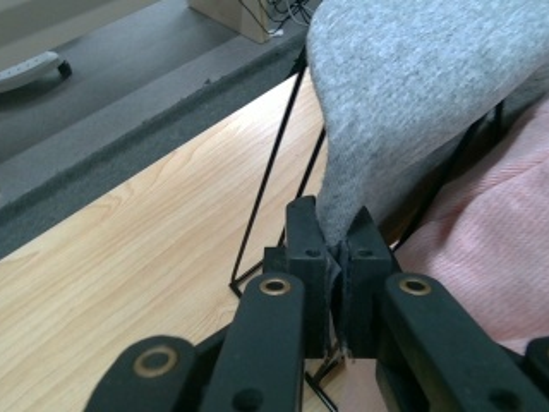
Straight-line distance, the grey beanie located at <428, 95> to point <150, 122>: 137.0 centimetres.
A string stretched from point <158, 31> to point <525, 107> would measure 187.1 centimetres.
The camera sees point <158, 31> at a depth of 172.0 centimetres.
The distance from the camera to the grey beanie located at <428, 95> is 8.2 centimetres.
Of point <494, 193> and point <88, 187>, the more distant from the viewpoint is point <88, 187>.
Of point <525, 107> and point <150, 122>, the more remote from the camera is point <150, 122>.
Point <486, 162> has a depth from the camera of 12.3 centimetres.
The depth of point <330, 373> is 24.4 centimetres.
